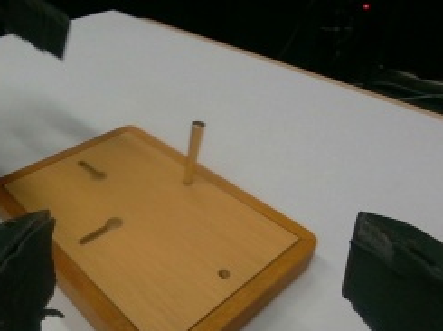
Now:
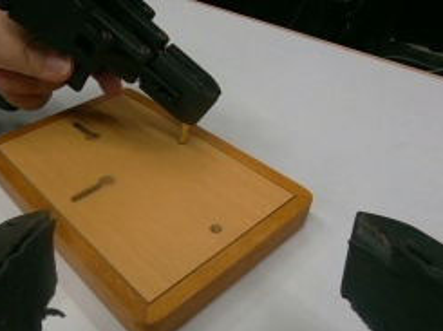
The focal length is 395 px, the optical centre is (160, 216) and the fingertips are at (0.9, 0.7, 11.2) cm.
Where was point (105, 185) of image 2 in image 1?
[113, 227]
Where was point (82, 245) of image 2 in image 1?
[92, 290]
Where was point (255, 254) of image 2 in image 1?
[263, 299]
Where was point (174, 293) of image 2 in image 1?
out of view
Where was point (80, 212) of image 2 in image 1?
[88, 256]
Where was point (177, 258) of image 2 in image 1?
[187, 305]
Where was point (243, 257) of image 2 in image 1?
[252, 303]
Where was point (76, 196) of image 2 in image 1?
[84, 238]
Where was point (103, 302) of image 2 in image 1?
out of view
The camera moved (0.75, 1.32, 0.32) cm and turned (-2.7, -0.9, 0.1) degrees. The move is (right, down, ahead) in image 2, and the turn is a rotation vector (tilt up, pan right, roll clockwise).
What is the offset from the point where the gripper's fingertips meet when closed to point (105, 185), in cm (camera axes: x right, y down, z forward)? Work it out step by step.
In image 1: (113, 227)
Lens distortion: small
Without the rotation = (113, 227) rotated by (2.7, 0.9, -0.1) degrees = (119, 208)
Disparity in y = 208 - 185 = 23 px
Pixels from centre = 208 - 216 = -8 px
Depth = (focal length * move down - pixels from centre * move ahead) / disparity = (395 * 1.32 - (-8) * 0.32) / 23 = (521.4 - (-2.56)) / 23 = 523.96 / 23 = 22.8 cm
Right of the camera = (x - centre x) * depth / focal length = (105 - 160) * 22.8 / 395 = -3.2 cm
Down from the camera = (y - centre y) * depth / focal length = (185 - 216) * 22.8 / 395 = -1.8 cm
From the fingertips = (right, down, depth) - fingertips = (-3.2, -1.8, 22.8) - (0.9, 0.7, 11.2) = (-4.1, -2.5, 11.6) cm
Would closing now pinch that exact spot? no
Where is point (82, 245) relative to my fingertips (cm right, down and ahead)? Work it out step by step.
In image 1: (92, 290)
Lens distortion: small
Without the rotation = (92, 290) rotated by (2.7, 0.9, -0.1) degrees = (99, 271)
Disparity in y = 271 - 245 = 26 px
Pixels from centre = 271 - 216 = 55 px
Depth = (focal length * move down - pixels from centre * move ahead) / disparity = (395 * 1.32 - 55 * 0.32) / 26 = (521.4 - 17.6) / 26 = 503.8 / 26 = 19.4 cm
Right of the camera = (x - centre x) * depth / focal length = (82 - 160) * 19.4 / 395 = -3.8 cm
Down from the camera = (y - centre y) * depth / focal length = (245 - 216) * 19.4 / 395 = 1.4 cm
From the fingertips = (right, down, depth) - fingertips = (-3.8, 1.4, 19.4) - (0.9, 0.7, 11.2) = (-4.7, 0.7, 8.2) cm
Would closing now pinch that exact spot? no
